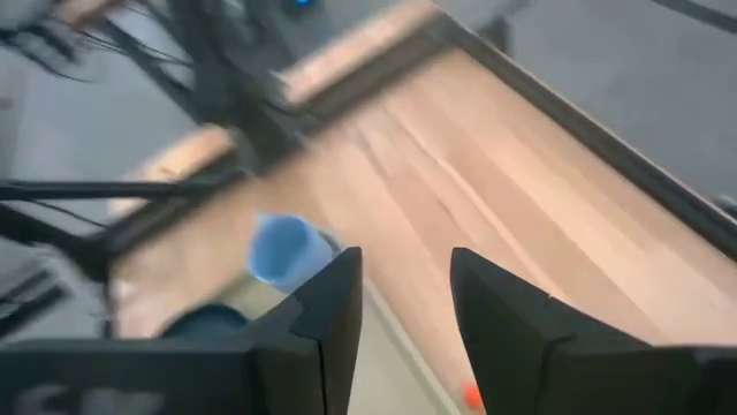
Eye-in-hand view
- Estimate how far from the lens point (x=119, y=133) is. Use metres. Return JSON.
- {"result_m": 2.304}
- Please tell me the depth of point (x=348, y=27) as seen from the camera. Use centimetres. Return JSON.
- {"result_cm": 214.8}
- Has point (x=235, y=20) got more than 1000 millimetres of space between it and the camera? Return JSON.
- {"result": true}
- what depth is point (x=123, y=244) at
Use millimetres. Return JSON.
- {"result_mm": 638}
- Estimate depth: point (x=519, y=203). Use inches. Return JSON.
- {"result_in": 18.3}
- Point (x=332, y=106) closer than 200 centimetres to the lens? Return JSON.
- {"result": true}
